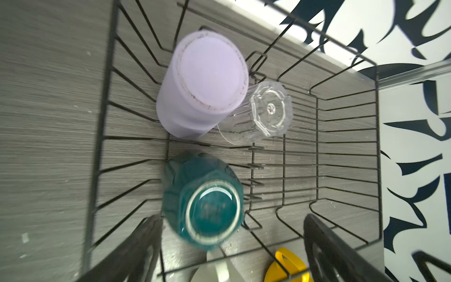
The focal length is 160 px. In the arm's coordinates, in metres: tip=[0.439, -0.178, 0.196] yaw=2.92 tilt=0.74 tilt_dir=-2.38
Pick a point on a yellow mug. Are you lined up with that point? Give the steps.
Yellow mug: pixel (292, 262)
Spot straight below the gripper: (208, 208)
Offset right in the picture ≈ 0.179 m
Offset up in the picture ≈ -0.127 m
Picture right, in the arm's axes = (cos(yaw), sin(yaw)) = (cos(2.92), sin(2.92)) = (-0.976, 0.220)
Picture up, in the arm's axes = (-sin(yaw), cos(yaw)) = (-0.220, -0.976)
Move = offset right × picture right + offset up × picture up = 0.179 × (-0.976, 0.220) + (-0.127) × (-0.220, -0.976) = (-0.147, 0.163) m
New position = tip + move = (0.439, -0.178) + (-0.147, 0.163) = (0.292, -0.015) m
Distance to move = √((-0.147)² + 0.163²) = 0.219 m
Lined up (within 0.02 m)? 0.219 ≥ 0.02, so no
